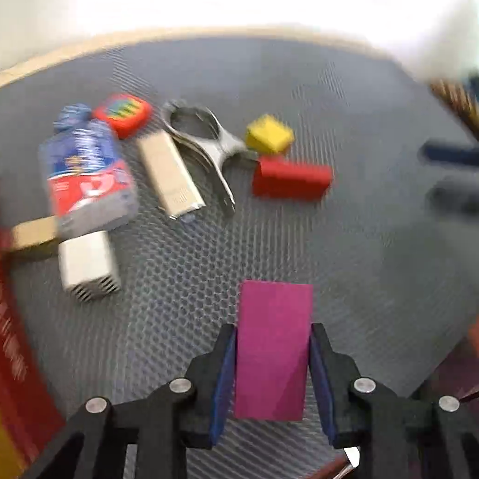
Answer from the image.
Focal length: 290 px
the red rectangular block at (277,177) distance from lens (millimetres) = 234
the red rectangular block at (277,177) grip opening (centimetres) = 3
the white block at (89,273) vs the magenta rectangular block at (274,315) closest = magenta rectangular block
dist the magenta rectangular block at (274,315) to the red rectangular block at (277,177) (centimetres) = 15
